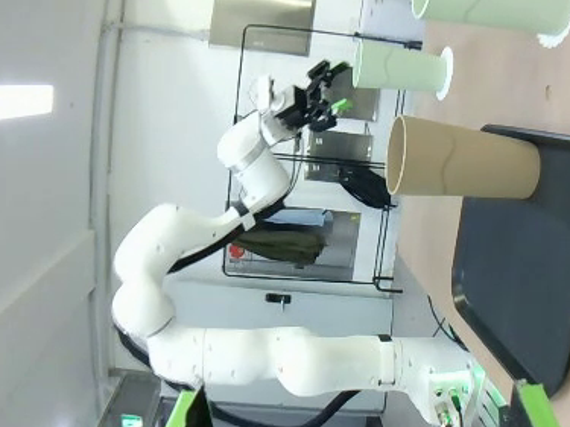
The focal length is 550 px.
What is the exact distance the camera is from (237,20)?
13.607 ft

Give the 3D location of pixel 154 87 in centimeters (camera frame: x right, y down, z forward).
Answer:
(-106.1, -101.3, 428.1)

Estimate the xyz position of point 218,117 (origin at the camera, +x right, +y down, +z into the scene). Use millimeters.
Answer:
(-537, -758, 4310)

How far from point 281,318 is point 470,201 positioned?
3.845 meters

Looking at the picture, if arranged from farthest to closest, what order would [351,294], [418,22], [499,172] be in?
[351,294]
[418,22]
[499,172]

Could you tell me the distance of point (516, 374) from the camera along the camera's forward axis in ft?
1.784

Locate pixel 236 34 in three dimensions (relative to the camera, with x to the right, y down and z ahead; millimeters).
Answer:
(-401, -1404, 4169)

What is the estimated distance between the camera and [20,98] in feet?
9.477

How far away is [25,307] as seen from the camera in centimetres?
307.5

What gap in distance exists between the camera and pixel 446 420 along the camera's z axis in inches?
38.80

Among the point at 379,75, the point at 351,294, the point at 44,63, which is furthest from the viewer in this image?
the point at 351,294

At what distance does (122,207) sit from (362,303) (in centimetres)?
215.6

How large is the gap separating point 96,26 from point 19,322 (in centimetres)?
216.8

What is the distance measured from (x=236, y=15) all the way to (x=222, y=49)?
0.285m

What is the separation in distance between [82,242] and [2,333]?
1.318m

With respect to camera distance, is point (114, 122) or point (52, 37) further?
point (114, 122)

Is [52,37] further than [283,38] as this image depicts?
No

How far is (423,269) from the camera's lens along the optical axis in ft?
3.164

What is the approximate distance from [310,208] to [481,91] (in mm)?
3673

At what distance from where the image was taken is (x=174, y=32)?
13.721ft

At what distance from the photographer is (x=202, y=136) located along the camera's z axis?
4344mm

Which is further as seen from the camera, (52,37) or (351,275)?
(351,275)

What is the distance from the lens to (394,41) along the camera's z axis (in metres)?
4.089
